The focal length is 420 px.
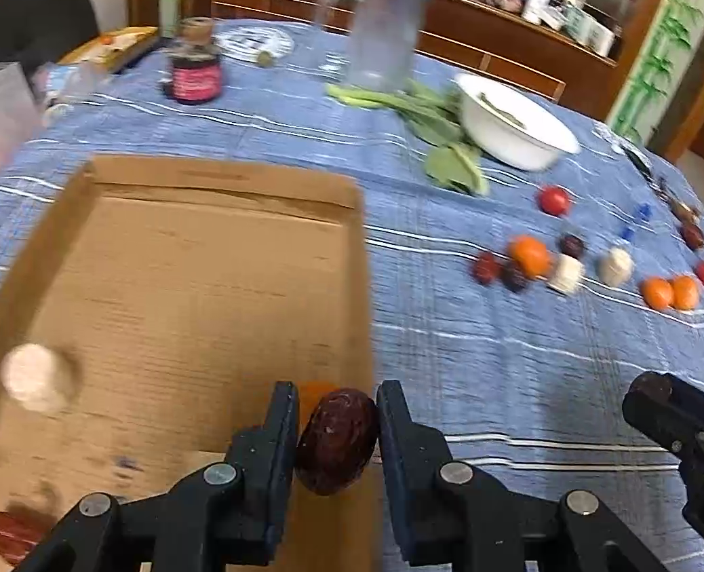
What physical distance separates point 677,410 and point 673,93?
3.972 feet

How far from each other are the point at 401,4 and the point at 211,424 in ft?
1.385

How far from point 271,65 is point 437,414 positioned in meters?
0.458

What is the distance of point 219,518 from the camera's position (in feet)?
0.226

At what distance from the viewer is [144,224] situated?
0.267 metres

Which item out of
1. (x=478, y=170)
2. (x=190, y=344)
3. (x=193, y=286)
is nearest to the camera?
(x=190, y=344)

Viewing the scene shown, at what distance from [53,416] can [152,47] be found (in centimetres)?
119.6

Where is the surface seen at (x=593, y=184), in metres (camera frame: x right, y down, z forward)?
(0.300, -0.124, 0.445)

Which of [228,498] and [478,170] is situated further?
[478,170]

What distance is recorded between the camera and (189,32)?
328 mm

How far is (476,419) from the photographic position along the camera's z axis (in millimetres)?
226

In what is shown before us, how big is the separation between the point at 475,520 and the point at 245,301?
0.661 ft

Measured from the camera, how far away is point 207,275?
0.821ft

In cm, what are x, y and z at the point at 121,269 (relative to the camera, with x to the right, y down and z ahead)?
(-14.8, -1.1, 24.0)

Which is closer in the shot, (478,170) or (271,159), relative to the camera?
(271,159)

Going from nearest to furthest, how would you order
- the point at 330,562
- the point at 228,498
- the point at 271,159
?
1. the point at 228,498
2. the point at 330,562
3. the point at 271,159

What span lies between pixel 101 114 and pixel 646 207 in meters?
0.651

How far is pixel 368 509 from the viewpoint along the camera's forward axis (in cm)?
15.5

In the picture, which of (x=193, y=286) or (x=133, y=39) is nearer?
(x=193, y=286)

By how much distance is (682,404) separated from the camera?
0.489 feet

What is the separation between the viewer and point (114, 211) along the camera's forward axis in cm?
27.0

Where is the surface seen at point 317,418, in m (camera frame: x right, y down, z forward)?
(-0.009, 0.037, 0.111)

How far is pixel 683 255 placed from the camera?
15.99 inches
